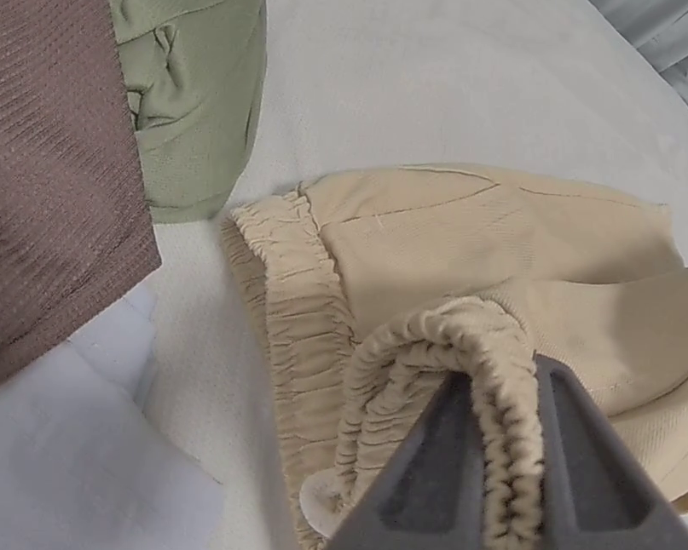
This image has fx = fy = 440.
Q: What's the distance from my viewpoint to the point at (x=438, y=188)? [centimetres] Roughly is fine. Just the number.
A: 22
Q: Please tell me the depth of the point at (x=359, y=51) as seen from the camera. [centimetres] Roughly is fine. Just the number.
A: 25
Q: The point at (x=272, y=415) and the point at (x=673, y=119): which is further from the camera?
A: point at (x=673, y=119)
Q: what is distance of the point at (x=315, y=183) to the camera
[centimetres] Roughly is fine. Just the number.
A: 18
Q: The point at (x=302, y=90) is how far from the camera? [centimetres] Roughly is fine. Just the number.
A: 22
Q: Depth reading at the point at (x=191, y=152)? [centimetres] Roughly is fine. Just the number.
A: 16
